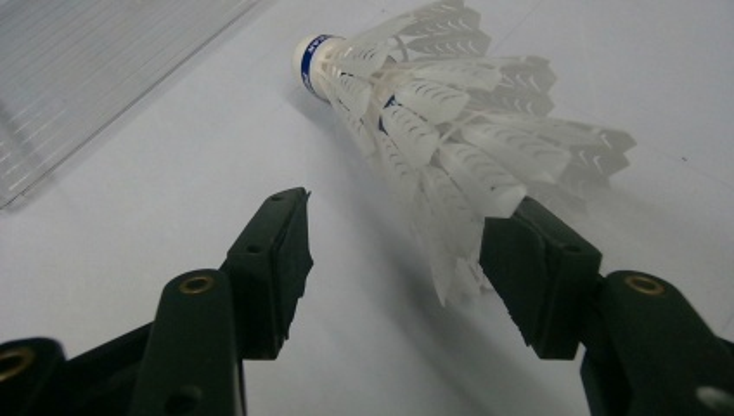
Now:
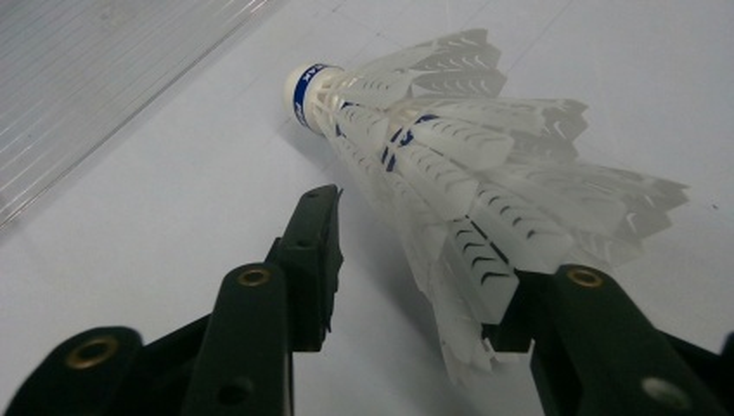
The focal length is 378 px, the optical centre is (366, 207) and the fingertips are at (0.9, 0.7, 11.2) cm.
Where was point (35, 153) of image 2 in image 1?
[68, 116]
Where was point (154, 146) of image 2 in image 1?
[177, 110]
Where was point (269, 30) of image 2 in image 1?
[283, 5]
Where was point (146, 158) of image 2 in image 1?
[169, 120]
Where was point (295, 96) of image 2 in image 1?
[302, 66]
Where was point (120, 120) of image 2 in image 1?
[146, 86]
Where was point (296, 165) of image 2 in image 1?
[303, 128]
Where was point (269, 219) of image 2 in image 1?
[281, 175]
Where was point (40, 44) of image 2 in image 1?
[73, 20]
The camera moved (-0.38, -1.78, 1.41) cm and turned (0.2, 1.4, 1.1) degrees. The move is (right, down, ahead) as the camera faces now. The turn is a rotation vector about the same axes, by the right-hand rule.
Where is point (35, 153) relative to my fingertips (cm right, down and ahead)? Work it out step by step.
Match in image 1: (68, 116)
Lens distortion: small
Corrected for the turn = (68, 116) rotated by (-0.2, -1.4, -1.1) degrees = (51, 122)
Disparity in y = 122 - 153 = -31 px
Pixels from centre = 122 - 207 = -85 px
Depth = (focal length · move down - pixels from centre · move ahead) / disparity = (378 · (-1.78) - (-85) · 1.41) / (-31) = (-672.84 - (-119.85)) / (-31) = -552.99 / (-31) = 17.8 cm
Right of the camera ≈ -15.8 cm
Down from the camera ≈ -2.6 cm
From the fingertips = (right, down, depth) - fingertips = (-15.8, -2.6, 17.8) - (0.9, 0.7, 11.2) = (-16.7, -3.3, 6.6) cm
Would closing now pinch that exact spot? no
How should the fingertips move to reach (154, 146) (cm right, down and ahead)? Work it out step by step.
Match in image 1: (177, 110)
Lens distortion: small
Corrected for the turn = (177, 110) rotated by (-0.2, -1.4, -1.1) degrees = (164, 114)
Disparity in y = 114 - 146 = -32 px
Pixels from centre = 114 - 207 = -93 px
Depth = (focal length · move down - pixels from centre · move ahead) / disparity = (378 · (-1.78) - (-93) · 1.41) / (-32) = (-672.84 - (-131.13)) / (-32) = -541.71 / (-32) = 16.9 cm
Right of the camera = (x - centre x) · depth / focal length = (154 - 366) · 16.9 / 378 = -9.5 cm
Down from the camera = (y - centre y) · depth / focal length = (146 - 207) · 16.9 / 378 = -2.7 cm
From the fingertips = (right, down, depth) - fingertips = (-9.5, -2.7, 16.9) - (0.9, 0.7, 11.2) = (-10.4, -3.4, 5.7) cm
Would closing now pinch that exact spot? no
